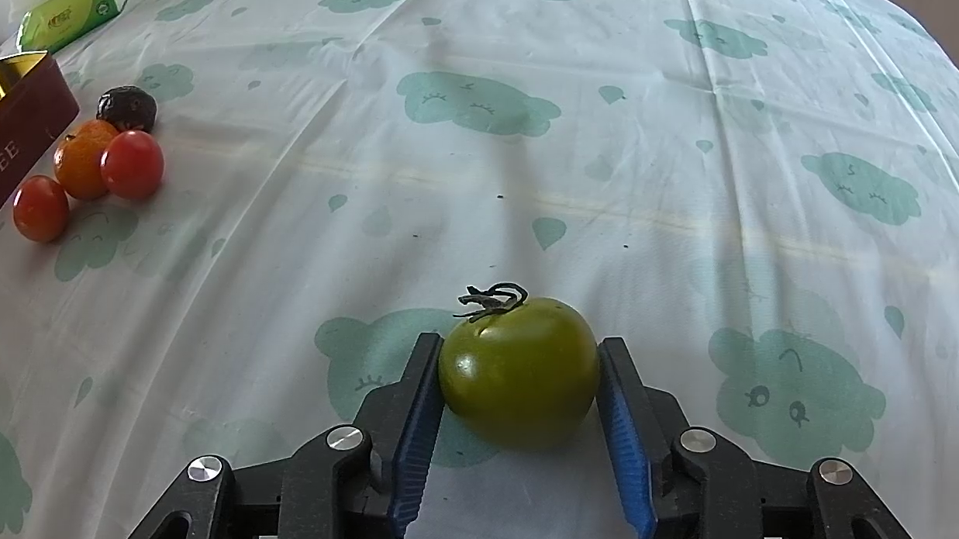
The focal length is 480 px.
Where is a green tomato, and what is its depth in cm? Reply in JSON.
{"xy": [518, 373], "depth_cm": 9.6}
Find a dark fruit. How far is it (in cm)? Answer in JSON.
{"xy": [126, 107], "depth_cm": 17.2}
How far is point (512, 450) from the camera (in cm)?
11.2
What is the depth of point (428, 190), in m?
0.169
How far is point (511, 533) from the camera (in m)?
0.099
